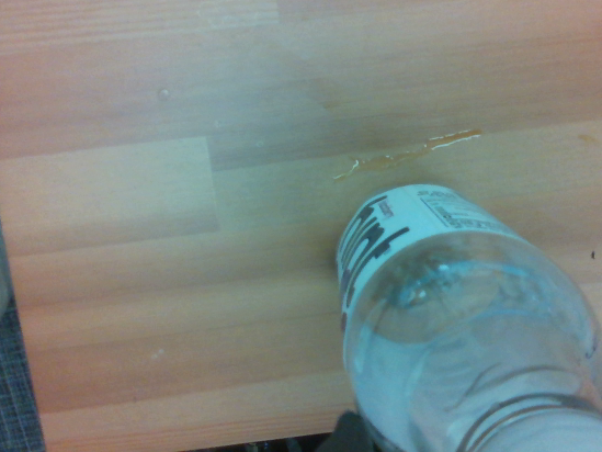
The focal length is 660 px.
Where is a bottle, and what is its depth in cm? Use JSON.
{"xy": [463, 342], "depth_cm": 14.5}
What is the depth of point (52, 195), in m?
0.29
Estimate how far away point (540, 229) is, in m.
0.30
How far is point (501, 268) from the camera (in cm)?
16.6
